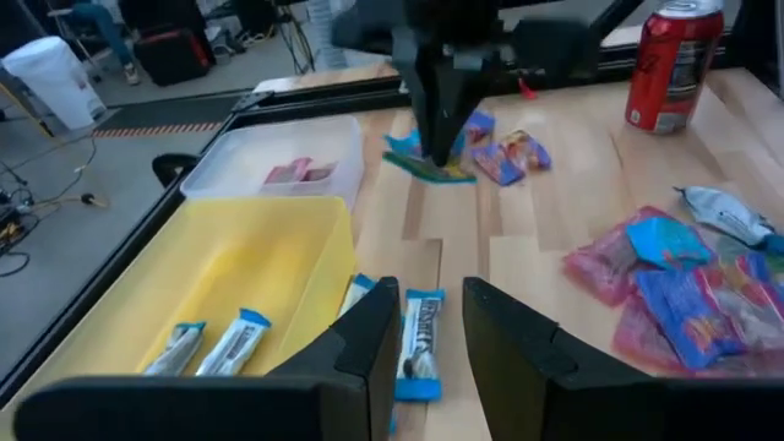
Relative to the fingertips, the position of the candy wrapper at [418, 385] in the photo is lower.
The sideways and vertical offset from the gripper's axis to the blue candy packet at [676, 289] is 0.190 metres to the right and 0.084 metres down.
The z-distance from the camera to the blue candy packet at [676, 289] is 0.281 metres.
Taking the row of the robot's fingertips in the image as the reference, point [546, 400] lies below it.
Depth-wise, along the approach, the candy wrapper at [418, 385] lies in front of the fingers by 0.123 metres.
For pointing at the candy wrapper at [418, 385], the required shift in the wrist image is down.
